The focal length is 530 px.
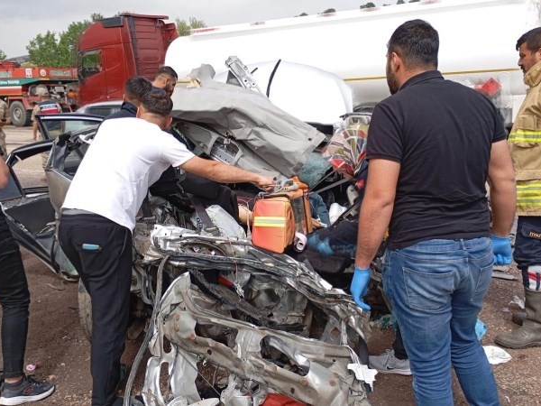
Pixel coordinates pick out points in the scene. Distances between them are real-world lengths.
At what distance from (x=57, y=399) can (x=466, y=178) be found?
2.68 meters

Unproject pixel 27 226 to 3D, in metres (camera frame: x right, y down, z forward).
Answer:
(-2.10, 0.20, 4.59)

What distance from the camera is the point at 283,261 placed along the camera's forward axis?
2.65m

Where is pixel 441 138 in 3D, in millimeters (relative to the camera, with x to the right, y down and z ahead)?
(673, -254, 2070)

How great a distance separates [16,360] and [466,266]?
8.60 ft

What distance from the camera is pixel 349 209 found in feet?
10.4

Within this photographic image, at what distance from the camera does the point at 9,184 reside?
16.2 ft

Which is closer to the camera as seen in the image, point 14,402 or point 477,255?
point 477,255

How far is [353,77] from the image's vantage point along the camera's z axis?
26.1 ft

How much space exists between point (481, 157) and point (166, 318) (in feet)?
5.26

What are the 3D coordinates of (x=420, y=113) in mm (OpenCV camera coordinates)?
(591, -353, 2071)

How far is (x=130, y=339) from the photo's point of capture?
3.72m

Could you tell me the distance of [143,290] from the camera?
299cm

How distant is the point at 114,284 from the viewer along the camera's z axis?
2.81m

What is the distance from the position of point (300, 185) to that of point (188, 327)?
1.08 meters

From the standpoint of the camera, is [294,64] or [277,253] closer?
[277,253]

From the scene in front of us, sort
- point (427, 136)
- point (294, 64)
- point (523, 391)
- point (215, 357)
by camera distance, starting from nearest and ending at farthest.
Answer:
point (427, 136) → point (215, 357) → point (523, 391) → point (294, 64)

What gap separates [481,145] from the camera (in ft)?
7.09

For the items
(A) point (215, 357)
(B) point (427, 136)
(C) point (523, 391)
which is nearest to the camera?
(B) point (427, 136)

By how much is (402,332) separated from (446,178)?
707mm

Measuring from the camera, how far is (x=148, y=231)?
121 inches

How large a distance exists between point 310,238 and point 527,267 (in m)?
1.53

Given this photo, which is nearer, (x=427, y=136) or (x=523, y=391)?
(x=427, y=136)
